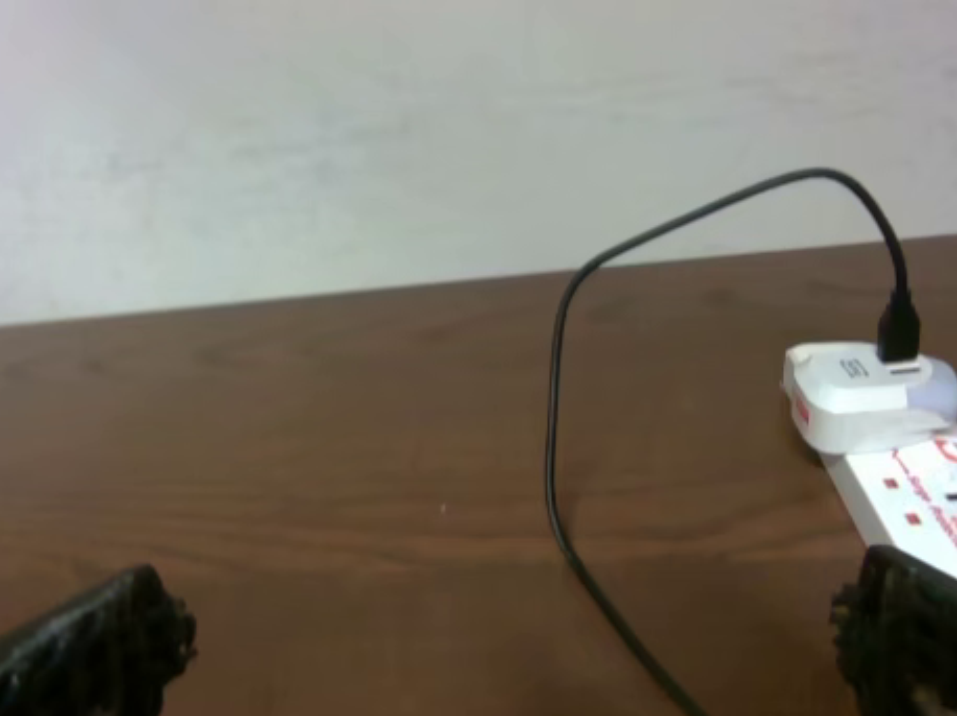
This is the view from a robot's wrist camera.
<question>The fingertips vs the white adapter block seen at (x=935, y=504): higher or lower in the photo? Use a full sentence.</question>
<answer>In the photo, the fingertips appear lower than the white adapter block seen at (x=935, y=504).</answer>
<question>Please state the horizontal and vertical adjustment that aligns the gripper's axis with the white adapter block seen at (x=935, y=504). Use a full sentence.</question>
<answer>The alignment correction needed for the white adapter block seen at (x=935, y=504) in the gripper frame is 0.186 metres right and 0.099 metres down.</answer>
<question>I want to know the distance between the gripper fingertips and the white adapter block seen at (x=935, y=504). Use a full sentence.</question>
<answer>The gap from the gripper tips to the white adapter block seen at (x=935, y=504) is around 0.268 metres.</answer>
